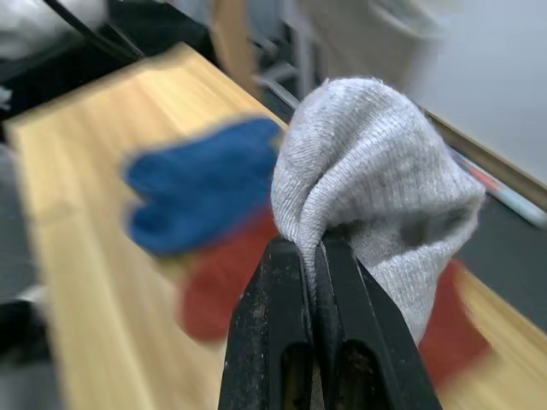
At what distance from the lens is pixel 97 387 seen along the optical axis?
236mm

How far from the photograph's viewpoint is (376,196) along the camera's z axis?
0.288ft

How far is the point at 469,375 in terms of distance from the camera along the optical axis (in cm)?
20.9

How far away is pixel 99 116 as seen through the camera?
45.5 centimetres

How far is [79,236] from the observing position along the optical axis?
32.3 cm

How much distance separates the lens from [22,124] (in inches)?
18.55

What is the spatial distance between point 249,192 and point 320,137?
229mm

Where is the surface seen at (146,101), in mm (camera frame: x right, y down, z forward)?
(-177, -139, 460)

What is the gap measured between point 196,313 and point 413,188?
209 millimetres

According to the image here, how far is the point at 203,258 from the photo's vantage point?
0.278 metres

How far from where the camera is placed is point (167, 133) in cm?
40.5

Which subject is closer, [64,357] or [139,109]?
[64,357]

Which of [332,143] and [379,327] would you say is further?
[332,143]

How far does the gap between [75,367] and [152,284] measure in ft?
0.261

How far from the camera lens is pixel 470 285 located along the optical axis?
0.237 m

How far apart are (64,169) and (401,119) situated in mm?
418

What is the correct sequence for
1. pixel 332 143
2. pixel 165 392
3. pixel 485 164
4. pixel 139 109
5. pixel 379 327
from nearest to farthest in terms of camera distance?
pixel 379 327
pixel 332 143
pixel 165 392
pixel 139 109
pixel 485 164

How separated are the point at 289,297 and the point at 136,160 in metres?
0.332

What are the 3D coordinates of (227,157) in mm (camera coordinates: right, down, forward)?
(-47, -44, 336)

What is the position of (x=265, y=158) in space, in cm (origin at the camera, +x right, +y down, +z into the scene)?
(-0.9, -4.2, 32.9)

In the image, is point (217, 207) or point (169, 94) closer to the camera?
point (217, 207)

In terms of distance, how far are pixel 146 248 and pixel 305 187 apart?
0.736ft

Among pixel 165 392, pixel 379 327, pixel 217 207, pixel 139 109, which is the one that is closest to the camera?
pixel 379 327
